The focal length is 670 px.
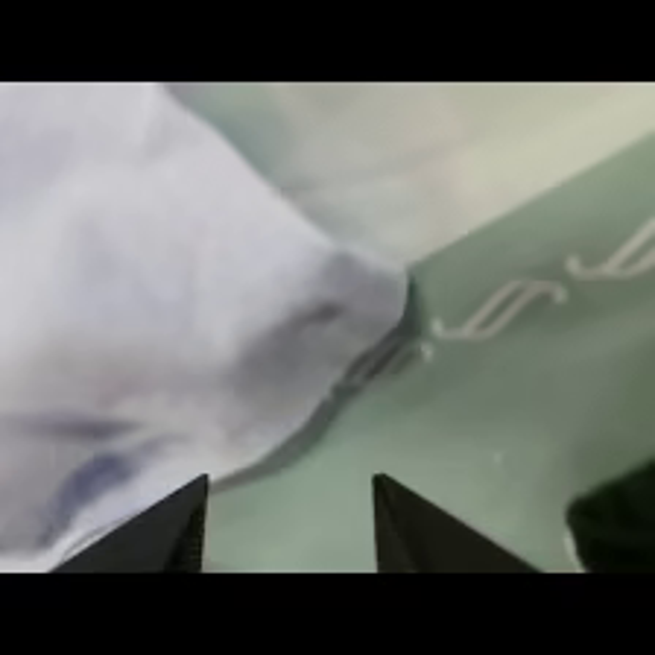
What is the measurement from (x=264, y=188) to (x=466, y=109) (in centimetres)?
6.2

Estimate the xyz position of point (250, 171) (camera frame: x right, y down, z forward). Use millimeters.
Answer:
(-10, -56, 196)

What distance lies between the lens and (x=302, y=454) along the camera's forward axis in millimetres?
224

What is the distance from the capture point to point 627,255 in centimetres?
15.0

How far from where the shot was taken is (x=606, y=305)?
0.510ft

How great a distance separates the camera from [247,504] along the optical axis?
0.249 m

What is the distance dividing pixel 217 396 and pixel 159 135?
88 mm

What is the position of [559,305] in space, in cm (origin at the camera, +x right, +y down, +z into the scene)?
(6.6, -1.4, 16.1)

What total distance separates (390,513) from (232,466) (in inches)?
3.42

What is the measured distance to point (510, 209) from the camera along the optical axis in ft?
0.525

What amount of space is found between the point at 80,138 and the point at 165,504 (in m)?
0.133

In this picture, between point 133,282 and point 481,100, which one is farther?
point 133,282

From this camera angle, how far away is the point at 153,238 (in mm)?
226

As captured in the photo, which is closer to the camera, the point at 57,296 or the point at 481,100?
the point at 481,100

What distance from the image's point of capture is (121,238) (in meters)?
0.235

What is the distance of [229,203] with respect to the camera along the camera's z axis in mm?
203

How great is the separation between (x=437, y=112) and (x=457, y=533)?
3.90 inches

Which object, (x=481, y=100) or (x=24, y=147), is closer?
(x=481, y=100)

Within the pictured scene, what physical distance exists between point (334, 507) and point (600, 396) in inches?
3.74

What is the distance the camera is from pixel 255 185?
7.72 inches

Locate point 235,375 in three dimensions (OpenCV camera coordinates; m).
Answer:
(-0.017, 0.004, 0.228)
